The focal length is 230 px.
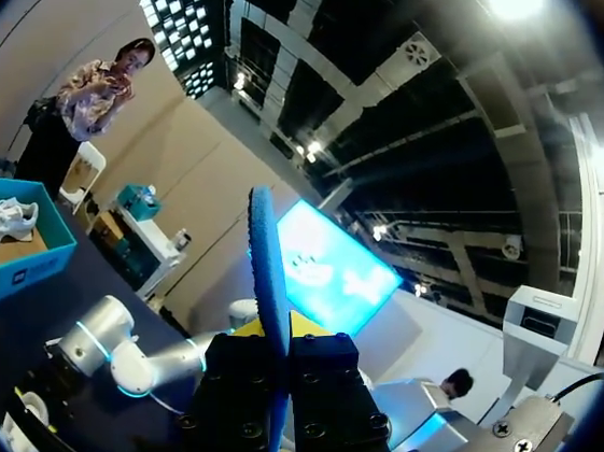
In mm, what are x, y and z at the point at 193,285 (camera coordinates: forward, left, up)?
(1963, 1037, -581)

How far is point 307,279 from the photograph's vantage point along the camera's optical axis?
1634 millimetres

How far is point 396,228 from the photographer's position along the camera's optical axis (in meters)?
7.11

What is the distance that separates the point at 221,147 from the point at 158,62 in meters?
1.27

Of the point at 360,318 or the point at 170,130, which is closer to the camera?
the point at 360,318

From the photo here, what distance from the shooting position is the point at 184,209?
2056 mm

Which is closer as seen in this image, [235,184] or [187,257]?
[187,257]

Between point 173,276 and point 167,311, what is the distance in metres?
0.39

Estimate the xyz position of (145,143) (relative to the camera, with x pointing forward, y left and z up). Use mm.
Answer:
(2036, 1766, 953)

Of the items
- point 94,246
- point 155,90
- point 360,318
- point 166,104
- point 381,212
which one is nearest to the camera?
point 94,246

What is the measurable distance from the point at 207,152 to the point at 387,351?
9.689 feet

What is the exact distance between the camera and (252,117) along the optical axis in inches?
291.57

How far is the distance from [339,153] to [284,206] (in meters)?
5.02

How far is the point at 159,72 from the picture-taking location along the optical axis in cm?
168.9

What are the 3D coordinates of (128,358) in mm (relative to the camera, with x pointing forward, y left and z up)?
(295, 337, -269)

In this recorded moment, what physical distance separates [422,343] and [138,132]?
13.449ft

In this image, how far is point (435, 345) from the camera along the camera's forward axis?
6.520 feet

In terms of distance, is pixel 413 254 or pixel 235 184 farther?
pixel 413 254

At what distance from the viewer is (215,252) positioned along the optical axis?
2039mm

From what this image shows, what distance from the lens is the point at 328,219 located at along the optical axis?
5.747 ft

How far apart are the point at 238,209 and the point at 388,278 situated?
1.48m

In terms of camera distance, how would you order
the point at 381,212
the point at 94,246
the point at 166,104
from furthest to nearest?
the point at 381,212 → the point at 166,104 → the point at 94,246

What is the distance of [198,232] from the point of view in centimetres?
204.8
